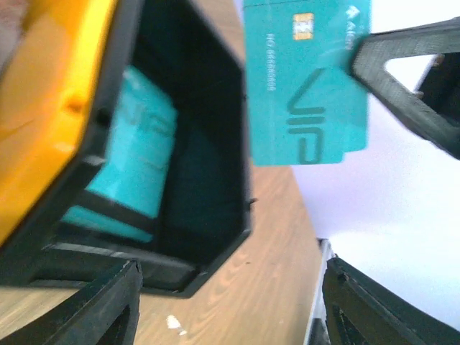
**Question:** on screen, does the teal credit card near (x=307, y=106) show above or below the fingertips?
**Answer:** In the photo, the teal credit card near (x=307, y=106) is above the fingertips.

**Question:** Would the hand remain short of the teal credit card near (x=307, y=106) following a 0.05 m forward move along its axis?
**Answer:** Yes.

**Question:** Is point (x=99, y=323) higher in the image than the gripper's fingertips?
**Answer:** No.

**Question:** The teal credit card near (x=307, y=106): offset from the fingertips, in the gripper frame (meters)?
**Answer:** Using the gripper's own axes, the move from the fingertips to the teal credit card near (x=307, y=106) is 0.040 m to the right, 0.042 m up and 0.076 m forward.

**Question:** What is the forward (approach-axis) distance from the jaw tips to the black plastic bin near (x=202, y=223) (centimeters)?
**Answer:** That'd be 9.1 cm.

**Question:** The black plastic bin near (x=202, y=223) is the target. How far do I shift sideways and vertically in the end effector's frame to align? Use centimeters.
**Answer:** It's 1.9 cm to the left and 4.2 cm down in the gripper's frame.

